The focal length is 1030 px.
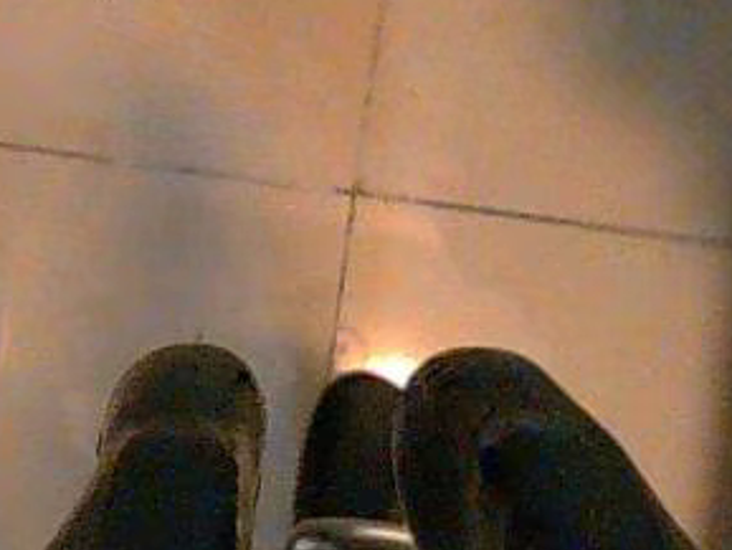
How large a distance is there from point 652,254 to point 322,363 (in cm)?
19.5

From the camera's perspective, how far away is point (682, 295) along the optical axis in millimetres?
607

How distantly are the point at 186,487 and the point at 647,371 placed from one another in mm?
572

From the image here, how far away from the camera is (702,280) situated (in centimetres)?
60.6

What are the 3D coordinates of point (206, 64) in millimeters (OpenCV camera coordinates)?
(-93, -120, 596)

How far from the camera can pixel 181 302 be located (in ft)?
1.96

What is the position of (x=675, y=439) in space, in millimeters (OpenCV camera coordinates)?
(174, 95, 616)

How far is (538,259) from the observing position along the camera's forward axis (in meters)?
0.60

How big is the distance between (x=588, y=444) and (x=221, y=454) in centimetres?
2.8

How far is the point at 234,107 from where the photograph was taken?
597 millimetres

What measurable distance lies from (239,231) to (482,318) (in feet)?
0.49

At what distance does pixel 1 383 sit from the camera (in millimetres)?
603

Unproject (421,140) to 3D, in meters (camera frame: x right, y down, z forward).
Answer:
(0.030, -0.075, 0.598)

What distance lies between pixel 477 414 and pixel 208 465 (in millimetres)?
23

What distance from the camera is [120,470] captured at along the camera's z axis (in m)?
0.07

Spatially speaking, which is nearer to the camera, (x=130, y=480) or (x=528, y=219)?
(x=130, y=480)

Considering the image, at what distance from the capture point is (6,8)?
59.4 centimetres

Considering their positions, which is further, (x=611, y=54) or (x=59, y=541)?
(x=611, y=54)

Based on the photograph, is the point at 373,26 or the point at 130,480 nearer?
the point at 130,480

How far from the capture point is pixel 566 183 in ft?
1.97
